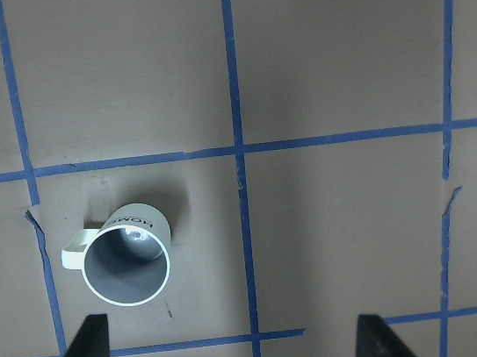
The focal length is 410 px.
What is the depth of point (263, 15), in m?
0.438
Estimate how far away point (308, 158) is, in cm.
47.0
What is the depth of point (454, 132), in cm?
47.0
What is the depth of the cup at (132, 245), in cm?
44.5
